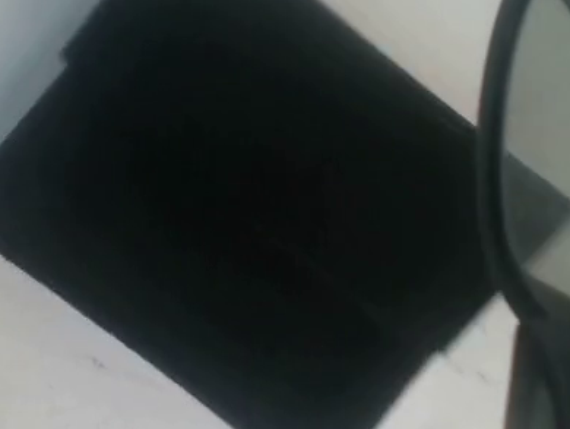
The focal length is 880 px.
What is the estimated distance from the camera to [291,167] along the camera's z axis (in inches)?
11.61

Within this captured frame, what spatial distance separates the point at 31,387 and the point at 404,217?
0.149 metres

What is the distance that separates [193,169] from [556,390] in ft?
0.697

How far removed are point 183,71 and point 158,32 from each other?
16 mm

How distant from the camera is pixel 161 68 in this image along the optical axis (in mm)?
297

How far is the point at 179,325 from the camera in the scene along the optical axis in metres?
0.300

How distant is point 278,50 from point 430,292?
0.096m

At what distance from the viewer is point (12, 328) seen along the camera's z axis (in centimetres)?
32.0

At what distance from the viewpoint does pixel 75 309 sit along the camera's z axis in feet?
1.051

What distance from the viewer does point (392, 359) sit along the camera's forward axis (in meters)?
0.301

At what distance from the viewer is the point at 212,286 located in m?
0.299

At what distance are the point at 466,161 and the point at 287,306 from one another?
7.7 cm

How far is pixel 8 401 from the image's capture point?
0.320 meters

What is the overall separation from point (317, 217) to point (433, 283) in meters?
0.045

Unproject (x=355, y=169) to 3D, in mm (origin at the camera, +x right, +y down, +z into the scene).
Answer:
(24, -15, 295)

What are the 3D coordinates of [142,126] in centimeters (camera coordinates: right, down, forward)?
(-4.8, -3.0, 29.7)

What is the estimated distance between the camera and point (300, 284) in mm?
298

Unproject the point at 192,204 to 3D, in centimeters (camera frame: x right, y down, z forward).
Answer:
(-3.1, -0.3, 29.7)
